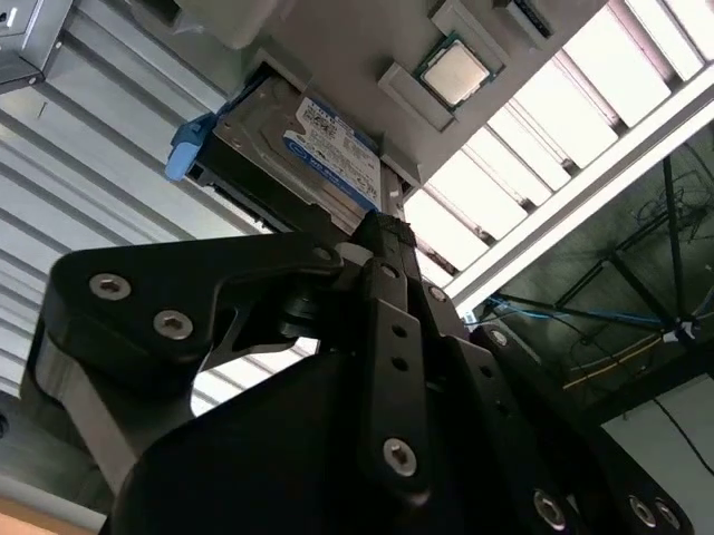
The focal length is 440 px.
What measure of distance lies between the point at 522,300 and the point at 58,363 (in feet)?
4.557

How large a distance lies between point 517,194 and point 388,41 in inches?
5.84

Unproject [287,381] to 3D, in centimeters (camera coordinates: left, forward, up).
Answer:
(1.2, 7.7, -2.0)

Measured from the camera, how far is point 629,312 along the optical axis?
4.527 feet

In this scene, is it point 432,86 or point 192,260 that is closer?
point 192,260

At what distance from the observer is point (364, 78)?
0.933 ft

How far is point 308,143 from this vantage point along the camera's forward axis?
21.5cm

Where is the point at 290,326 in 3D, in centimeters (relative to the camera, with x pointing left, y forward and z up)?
(1.6, 11.1, -1.5)

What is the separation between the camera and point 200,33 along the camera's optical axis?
0.904 feet

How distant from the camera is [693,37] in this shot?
0.906 feet

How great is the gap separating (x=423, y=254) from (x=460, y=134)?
10.5 centimetres

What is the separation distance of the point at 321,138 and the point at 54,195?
0.813 feet

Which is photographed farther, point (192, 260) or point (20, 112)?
point (20, 112)

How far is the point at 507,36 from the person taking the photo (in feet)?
0.876

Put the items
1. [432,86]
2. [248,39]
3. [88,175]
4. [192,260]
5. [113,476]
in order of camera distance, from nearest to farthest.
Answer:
[113,476]
[192,260]
[248,39]
[432,86]
[88,175]

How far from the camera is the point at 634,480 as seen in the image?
0.277 ft

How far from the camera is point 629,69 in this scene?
0.287 metres

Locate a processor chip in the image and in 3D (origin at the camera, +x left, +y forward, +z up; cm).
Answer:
(456, 69), at (-6.3, 27.3, 12.1)
